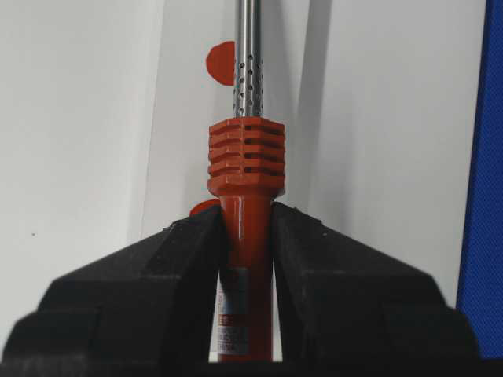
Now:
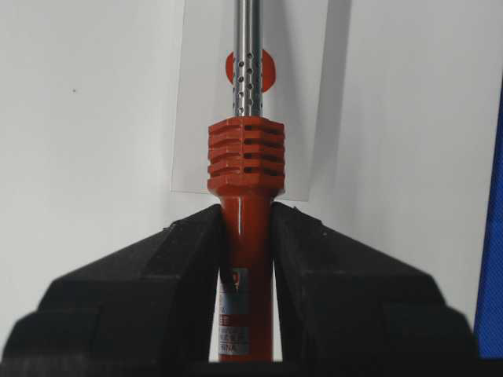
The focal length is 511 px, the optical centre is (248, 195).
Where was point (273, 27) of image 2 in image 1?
hidden
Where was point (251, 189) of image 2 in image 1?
moved
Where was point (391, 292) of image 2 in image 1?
on the gripper
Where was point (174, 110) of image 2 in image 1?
hidden
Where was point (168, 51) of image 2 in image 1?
[132, 194]
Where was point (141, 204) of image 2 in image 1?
hidden
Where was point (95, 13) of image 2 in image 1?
[58, 157]
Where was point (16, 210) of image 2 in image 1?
out of view
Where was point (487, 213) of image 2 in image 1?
hidden
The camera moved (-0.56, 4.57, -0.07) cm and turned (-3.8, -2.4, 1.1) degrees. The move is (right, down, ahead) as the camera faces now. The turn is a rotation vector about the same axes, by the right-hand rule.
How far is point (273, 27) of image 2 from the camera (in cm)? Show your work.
Match in image 1: hidden, so can't triangulate
Depth by eye ≈ 20.1 cm
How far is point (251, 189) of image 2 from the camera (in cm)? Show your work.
Match in image 1: it moved, so can't triangulate
Depth by eye ≈ 14.9 cm
